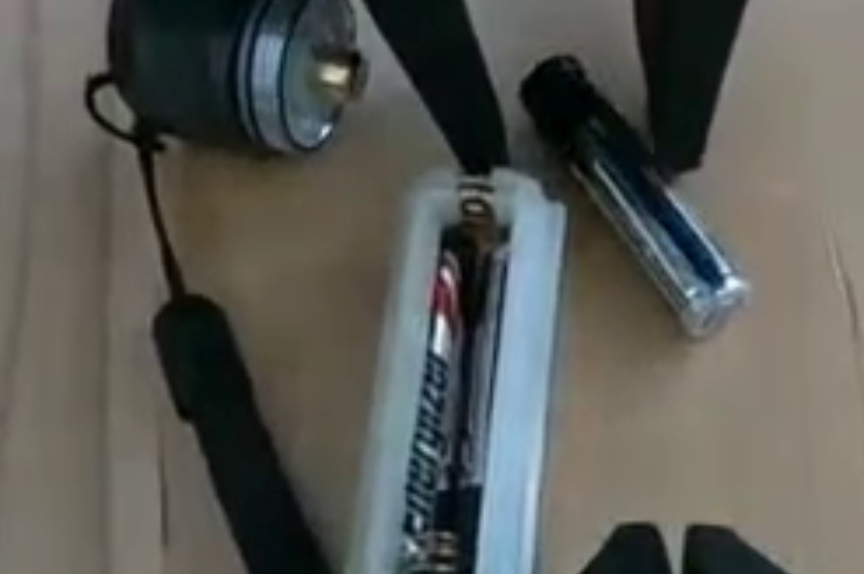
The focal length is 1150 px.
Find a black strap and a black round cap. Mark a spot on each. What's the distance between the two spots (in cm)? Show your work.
Black strap: at (264, 533), depth ≈ 13.8 cm
Black round cap: at (222, 47), depth ≈ 14.4 cm
Gap across the image ≈ 6.1 cm
Depth gap = 14.4 - 13.8 = 0.6 cm
Distance = sqrt(gap across the image^2 + depth gap^2) = sqrt(6.1^2 + 0.6^2) = 6.1 cm
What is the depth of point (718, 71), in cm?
14.6
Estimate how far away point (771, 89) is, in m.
0.166
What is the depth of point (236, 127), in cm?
14.8
